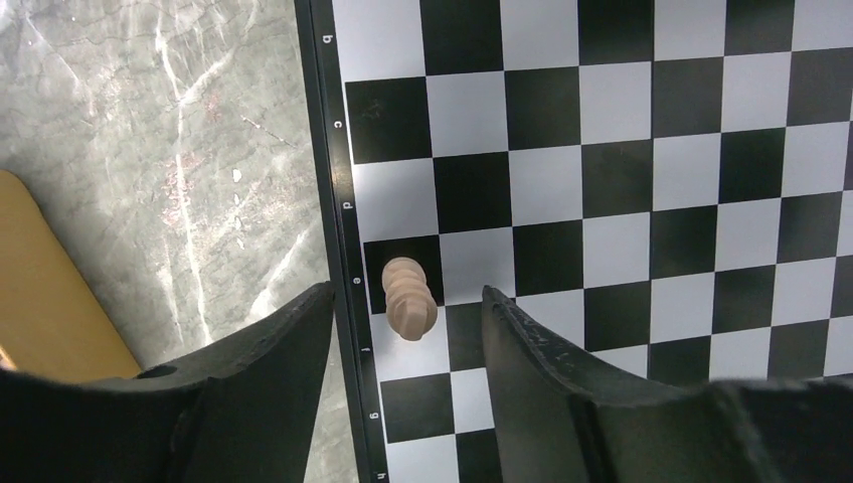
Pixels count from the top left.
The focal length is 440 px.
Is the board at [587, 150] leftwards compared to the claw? No.
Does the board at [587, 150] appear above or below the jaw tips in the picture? Above.
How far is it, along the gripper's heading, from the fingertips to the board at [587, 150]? About 0.066 m.
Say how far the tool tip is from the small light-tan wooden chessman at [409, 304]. About 0.015 m.
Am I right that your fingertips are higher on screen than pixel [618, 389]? Yes.
